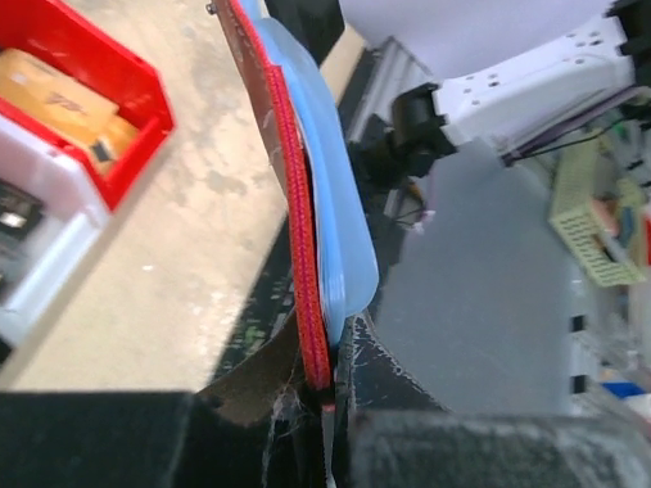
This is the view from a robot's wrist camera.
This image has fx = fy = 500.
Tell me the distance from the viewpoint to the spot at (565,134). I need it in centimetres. 84.5 cm.
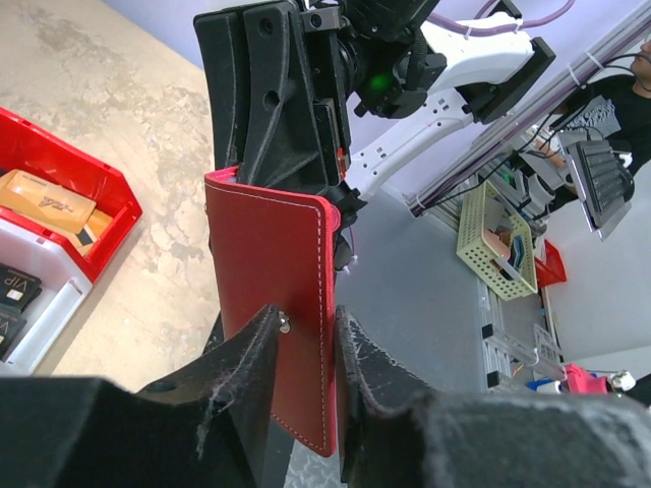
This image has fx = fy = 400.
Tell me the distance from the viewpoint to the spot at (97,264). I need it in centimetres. 43.6 cm.
